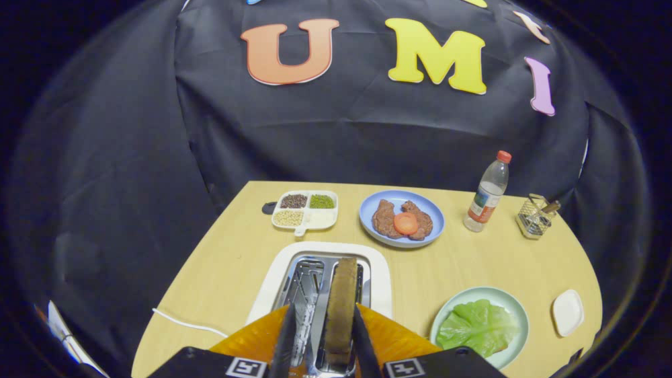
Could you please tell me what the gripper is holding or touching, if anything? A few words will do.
A slice of brown bread
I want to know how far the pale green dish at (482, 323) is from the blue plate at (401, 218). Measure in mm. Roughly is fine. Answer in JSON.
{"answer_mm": 330}
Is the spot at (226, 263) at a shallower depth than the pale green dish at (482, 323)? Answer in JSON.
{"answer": false}
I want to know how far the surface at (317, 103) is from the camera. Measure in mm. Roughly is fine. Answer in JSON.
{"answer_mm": 673}
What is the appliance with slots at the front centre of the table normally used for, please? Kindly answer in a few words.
Toasting bread
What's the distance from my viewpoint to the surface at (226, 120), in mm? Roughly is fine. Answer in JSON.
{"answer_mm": 671}
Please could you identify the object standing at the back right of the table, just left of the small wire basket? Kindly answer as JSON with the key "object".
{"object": "plastic bottle with a red cap"}
